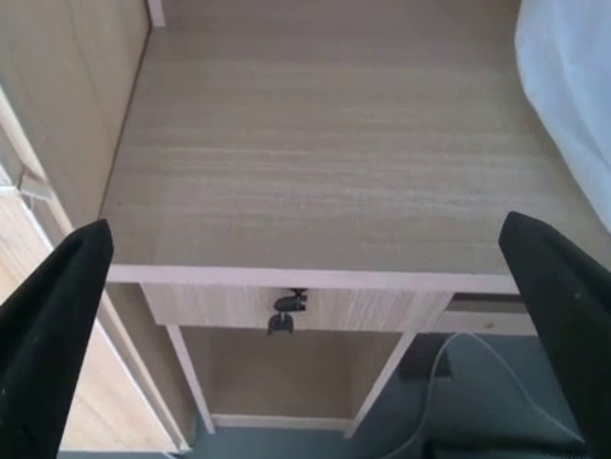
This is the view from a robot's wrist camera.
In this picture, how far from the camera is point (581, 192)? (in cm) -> 46.2 cm
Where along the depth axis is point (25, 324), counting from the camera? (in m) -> 0.086 m
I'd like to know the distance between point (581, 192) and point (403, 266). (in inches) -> 7.3 in
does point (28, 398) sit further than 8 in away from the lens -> no
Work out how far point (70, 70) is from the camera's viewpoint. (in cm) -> 33.7 cm
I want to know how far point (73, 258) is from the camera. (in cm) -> 10.2 cm
